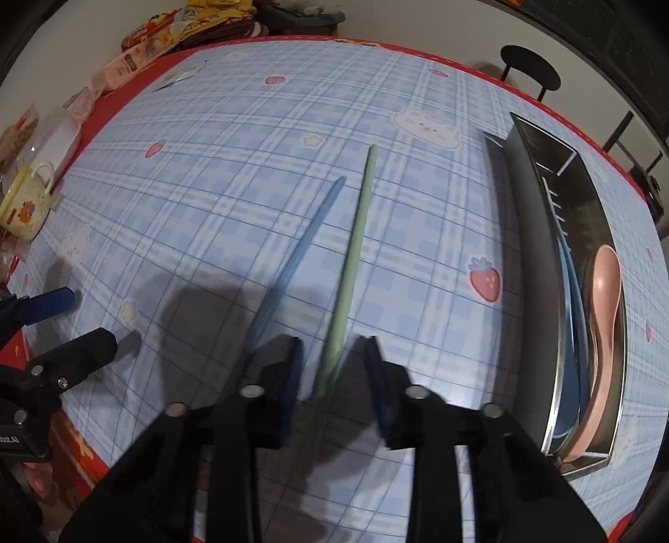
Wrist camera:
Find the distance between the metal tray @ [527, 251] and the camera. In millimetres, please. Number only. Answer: 144
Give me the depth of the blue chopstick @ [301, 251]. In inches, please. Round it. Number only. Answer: 6
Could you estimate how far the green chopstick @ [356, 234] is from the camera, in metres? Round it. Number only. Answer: 0.16
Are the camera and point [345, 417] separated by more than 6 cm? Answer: Yes.
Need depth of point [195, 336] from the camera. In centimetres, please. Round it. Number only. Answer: 13
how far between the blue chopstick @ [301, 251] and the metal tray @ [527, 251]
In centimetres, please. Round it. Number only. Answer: 16
